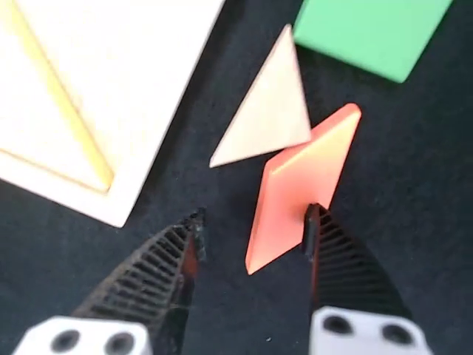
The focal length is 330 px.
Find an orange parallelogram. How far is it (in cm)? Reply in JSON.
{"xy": [303, 181], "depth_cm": 11.7}
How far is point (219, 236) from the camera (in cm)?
13.6
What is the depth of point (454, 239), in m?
0.14
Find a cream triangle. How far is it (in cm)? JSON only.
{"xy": [270, 111], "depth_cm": 10.3}
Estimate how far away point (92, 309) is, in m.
0.08
